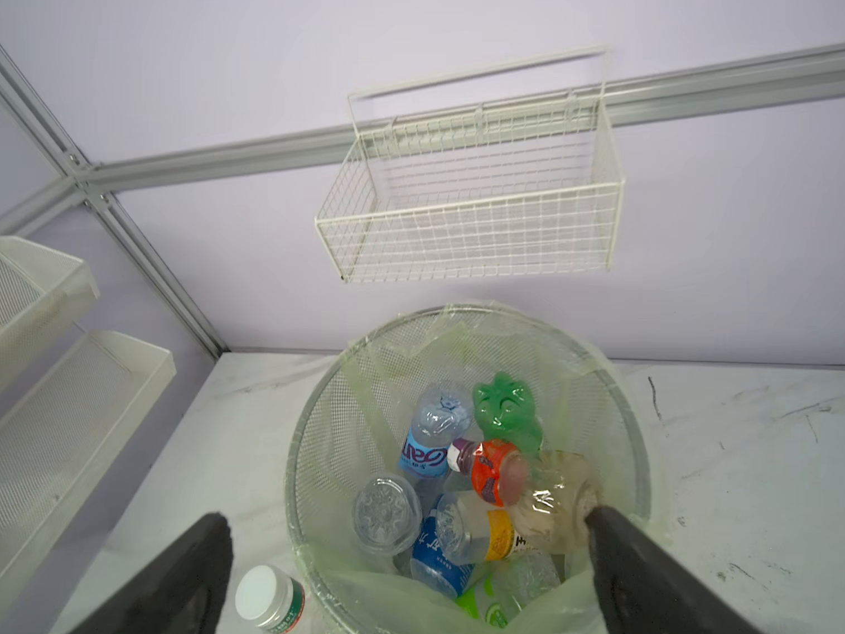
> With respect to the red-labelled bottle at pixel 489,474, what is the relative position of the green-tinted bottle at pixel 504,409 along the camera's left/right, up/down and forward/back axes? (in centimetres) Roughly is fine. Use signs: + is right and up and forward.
2, 5, 3
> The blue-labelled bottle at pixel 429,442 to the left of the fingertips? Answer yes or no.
no
